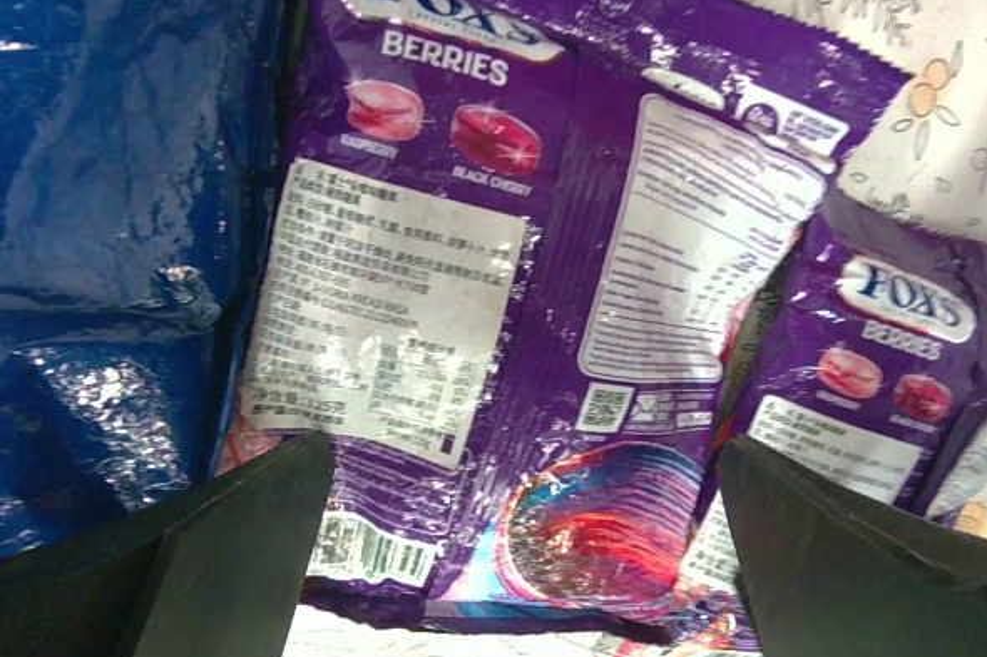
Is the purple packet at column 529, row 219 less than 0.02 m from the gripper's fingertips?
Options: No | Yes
No
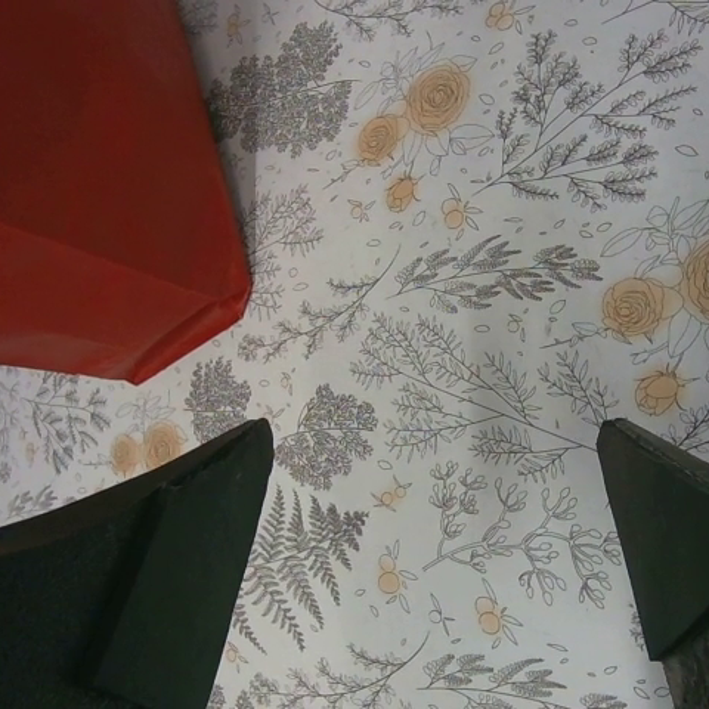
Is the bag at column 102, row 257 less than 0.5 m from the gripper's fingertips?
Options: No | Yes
Yes
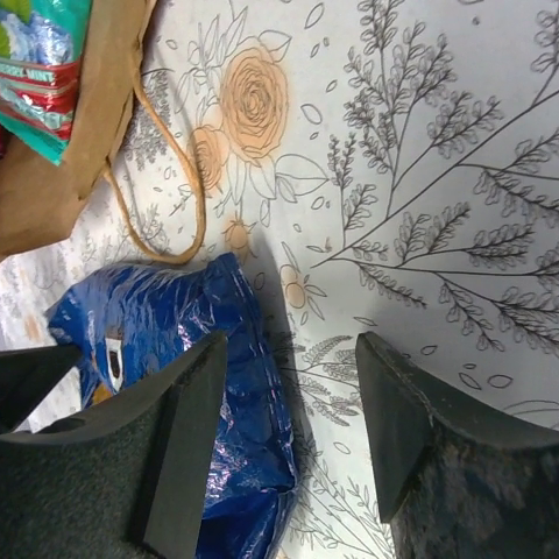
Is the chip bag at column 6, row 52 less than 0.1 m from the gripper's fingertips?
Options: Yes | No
No
